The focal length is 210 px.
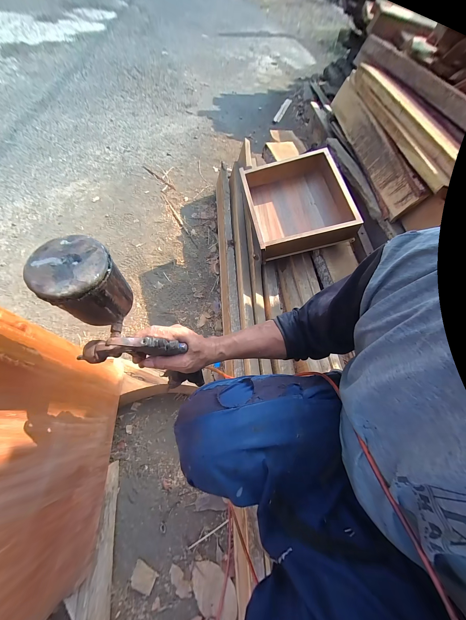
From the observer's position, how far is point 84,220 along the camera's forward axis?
1.25 metres

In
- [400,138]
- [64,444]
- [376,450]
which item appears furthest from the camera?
[400,138]

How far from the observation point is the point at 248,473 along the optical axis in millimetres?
260

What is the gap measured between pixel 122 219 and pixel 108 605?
60.66 inches

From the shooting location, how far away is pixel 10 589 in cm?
29.8

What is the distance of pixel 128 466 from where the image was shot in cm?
69.6

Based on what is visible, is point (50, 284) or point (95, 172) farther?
point (95, 172)

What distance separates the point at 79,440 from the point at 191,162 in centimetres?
183.9

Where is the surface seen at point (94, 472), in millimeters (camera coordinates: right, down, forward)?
(-346, 407, 525)

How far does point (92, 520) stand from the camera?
0.52 metres

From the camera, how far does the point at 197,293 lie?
103.3 cm

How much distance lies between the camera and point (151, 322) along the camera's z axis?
0.94 metres

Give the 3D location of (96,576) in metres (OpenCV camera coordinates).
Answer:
(-0.343, 0.672, 0.529)

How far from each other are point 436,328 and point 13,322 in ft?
1.73

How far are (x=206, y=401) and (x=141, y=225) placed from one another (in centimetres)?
125.3

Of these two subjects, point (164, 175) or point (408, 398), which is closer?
point (408, 398)

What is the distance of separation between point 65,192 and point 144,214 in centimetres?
57.1

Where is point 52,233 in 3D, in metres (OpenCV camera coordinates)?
(-1.007, -0.430, 1.174)

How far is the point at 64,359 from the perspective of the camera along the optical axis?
16.46 inches

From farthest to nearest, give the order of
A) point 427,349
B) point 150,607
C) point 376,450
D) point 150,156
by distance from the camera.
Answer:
1. point 150,156
2. point 150,607
3. point 376,450
4. point 427,349

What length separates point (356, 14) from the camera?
5.112ft

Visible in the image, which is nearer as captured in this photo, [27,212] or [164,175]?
[27,212]

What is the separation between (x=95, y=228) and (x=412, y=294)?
1474mm
